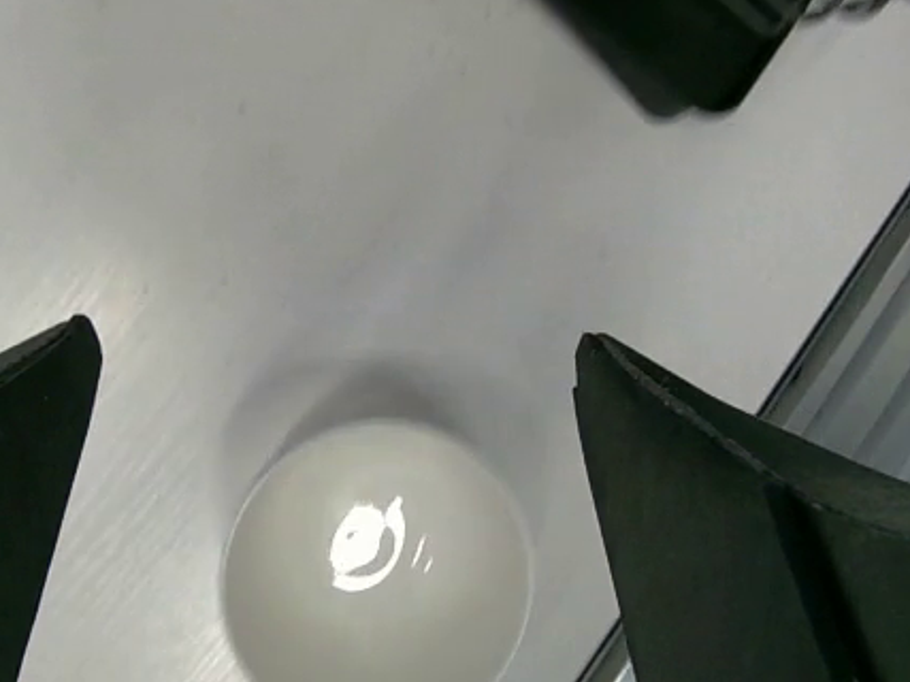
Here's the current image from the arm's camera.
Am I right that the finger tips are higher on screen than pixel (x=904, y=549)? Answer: Yes.
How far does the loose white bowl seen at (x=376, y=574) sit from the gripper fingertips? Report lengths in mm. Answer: Around 251 millimeters to the loose white bowl seen at (x=376, y=574).
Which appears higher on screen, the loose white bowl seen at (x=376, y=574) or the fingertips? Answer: In the photo, the fingertips appear higher than the loose white bowl seen at (x=376, y=574).
